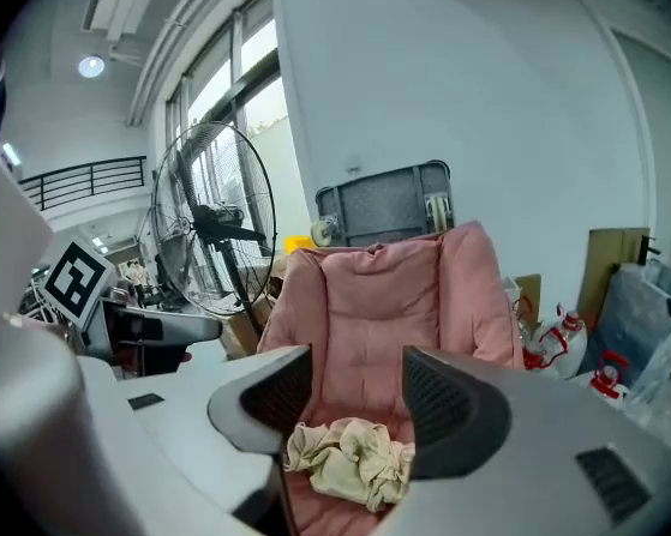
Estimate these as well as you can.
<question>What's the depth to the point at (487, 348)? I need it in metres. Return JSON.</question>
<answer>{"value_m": 0.272}</answer>
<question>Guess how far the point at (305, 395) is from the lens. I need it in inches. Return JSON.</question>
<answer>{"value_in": 3.5}</answer>
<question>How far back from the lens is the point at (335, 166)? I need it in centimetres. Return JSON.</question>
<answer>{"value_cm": 102.5}</answer>
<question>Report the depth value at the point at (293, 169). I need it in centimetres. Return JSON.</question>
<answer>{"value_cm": 154.4}</answer>
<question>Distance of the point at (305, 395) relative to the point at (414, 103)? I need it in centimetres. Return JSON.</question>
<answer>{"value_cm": 120.0}</answer>
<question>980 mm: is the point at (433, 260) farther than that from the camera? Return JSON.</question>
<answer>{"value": false}</answer>
